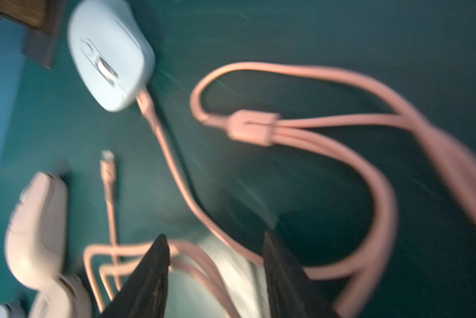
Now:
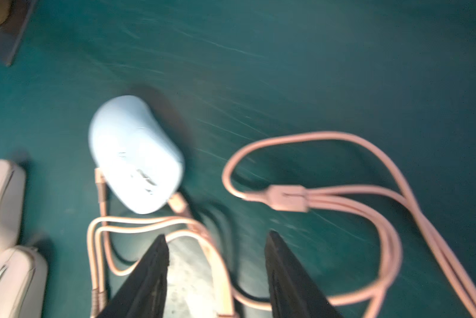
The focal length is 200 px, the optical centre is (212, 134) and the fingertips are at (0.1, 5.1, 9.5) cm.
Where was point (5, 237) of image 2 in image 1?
[50, 262]
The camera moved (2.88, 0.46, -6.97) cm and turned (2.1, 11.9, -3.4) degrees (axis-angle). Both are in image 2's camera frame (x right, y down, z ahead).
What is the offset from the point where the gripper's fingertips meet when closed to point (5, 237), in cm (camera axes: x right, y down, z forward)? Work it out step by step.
Same point in image 1: (50, 262)
Lens distortion: small
Corrected for the turn = (50, 262) rotated by (-2.1, -11.9, 3.4) degrees = (-51, 292)
Disparity in x = -51 − 5 = -56 px
Pixels from centre = -51 − 212 = -263 px
Depth = (focal length × move right − pixels from centre × move ahead) ÷ disparity = (200 × 2.88 − (-263) × (-6.97)) ÷ (-56) = (576 − 1833.11) ÷ (-56) = -1257.11 ÷ (-56) = 22.4 cm
Right of the camera ≈ -23.1 cm
Down from the camera ≈ 10.8 cm
Offset = (right, down, depth) − fingertips = (-23.1, 10.8, 22.4) − (0.1, 5.1, 9.5) = (-23.2, 5.7, 12.9) cm
Would the fingertips close on that exact spot? no
